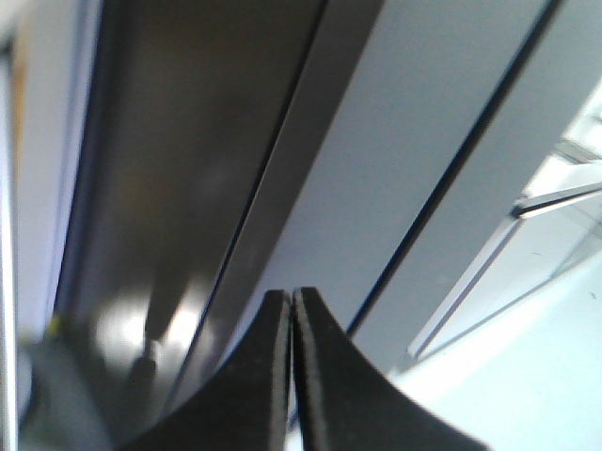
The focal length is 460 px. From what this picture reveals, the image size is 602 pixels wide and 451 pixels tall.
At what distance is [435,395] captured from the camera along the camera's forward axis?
1.682 metres

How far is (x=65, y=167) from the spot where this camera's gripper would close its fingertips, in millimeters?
864

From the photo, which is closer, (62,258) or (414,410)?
(414,410)

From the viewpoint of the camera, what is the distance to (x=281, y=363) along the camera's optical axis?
86 mm

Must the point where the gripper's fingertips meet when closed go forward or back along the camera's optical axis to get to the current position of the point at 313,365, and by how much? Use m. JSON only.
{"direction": "back", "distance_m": 0.037}

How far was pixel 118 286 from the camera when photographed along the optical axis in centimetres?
111.2

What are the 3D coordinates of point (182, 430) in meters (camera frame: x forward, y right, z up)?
(0.062, -0.014, -0.030)

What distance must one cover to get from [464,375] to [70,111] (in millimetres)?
1638

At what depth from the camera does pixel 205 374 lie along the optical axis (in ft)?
2.994

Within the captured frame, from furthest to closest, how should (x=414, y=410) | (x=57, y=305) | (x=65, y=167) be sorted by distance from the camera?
(x=57, y=305) → (x=65, y=167) → (x=414, y=410)

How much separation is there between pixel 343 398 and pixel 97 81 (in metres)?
1.129

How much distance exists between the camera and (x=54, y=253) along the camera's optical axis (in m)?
1.019

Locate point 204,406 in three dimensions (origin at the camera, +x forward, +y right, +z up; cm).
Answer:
(7.0, -1.3, -3.0)

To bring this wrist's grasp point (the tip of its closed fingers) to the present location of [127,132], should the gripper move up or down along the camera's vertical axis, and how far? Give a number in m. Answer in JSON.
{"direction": "up", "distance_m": 0.184}

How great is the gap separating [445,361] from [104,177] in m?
1.413

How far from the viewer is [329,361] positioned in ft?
0.274

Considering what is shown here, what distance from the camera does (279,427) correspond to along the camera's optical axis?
0.215 feet

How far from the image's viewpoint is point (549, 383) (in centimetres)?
184.4

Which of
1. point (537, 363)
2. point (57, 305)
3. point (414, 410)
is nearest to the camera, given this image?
point (414, 410)

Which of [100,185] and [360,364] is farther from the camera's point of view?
[100,185]

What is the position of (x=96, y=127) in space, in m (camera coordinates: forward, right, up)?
(1.113, -0.460, 0.187)

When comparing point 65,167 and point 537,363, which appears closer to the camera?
point 65,167

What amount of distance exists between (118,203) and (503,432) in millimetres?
1455

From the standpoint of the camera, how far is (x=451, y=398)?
5.509ft

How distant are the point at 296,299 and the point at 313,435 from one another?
4.2 cm

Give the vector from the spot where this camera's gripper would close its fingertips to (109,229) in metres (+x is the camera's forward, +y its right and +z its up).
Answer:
(1.000, -0.432, -0.027)

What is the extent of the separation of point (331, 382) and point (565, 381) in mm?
2226
